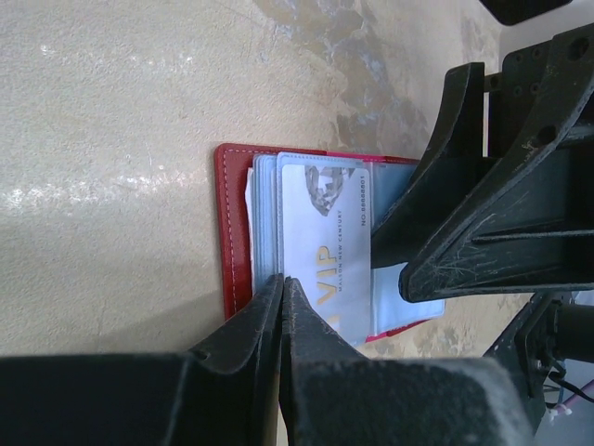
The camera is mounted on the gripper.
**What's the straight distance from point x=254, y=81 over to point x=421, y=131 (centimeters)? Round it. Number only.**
14

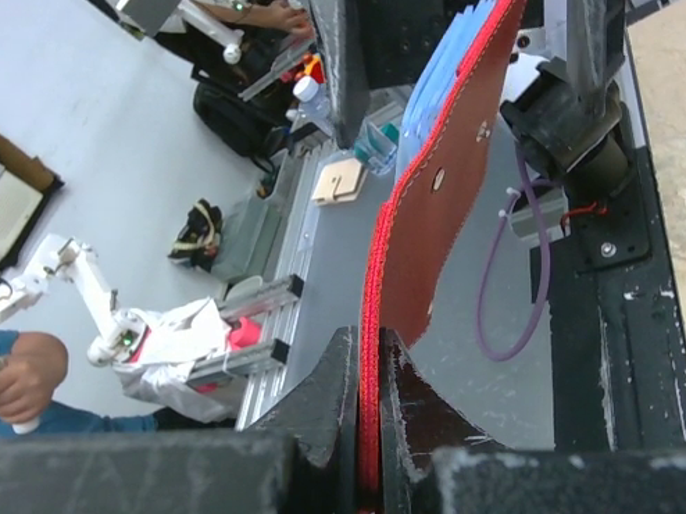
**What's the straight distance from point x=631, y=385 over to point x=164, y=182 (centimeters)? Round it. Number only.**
259

